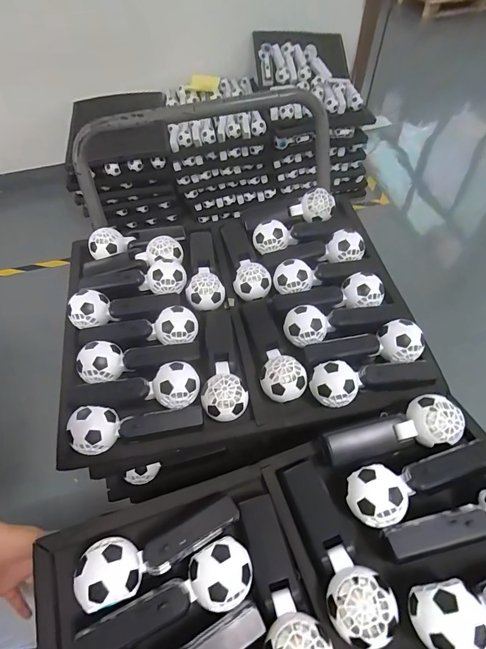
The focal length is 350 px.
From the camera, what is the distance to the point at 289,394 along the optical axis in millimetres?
474

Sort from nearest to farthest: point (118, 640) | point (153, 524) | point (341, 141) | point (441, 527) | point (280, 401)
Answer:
point (118, 640)
point (441, 527)
point (153, 524)
point (280, 401)
point (341, 141)

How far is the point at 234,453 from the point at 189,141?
4.641 ft

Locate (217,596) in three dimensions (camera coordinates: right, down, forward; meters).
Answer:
(-0.024, 0.261, 0.329)

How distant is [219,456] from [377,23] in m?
2.378

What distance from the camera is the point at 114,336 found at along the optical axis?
20.08 inches

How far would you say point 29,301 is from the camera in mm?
1621

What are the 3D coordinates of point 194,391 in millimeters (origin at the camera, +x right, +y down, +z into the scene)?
(-66, 91, 468)

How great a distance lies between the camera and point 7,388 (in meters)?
1.687

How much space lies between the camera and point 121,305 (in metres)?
0.538

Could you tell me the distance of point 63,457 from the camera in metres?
0.442

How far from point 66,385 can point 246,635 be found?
36.2cm

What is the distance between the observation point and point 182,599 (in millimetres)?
330

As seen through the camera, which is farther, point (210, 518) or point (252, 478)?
point (252, 478)

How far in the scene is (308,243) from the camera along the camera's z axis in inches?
24.71

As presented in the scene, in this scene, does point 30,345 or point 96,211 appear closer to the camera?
point 96,211

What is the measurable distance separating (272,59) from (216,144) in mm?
669

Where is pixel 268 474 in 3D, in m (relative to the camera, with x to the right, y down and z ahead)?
(0.032, 0.192, 0.442)

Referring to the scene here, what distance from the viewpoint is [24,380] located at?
1.710 metres

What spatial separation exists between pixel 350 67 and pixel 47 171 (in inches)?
70.71

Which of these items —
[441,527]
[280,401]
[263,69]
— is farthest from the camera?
[263,69]

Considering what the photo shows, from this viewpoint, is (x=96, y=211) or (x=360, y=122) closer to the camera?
(x=96, y=211)

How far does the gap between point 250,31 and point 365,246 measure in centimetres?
179.3
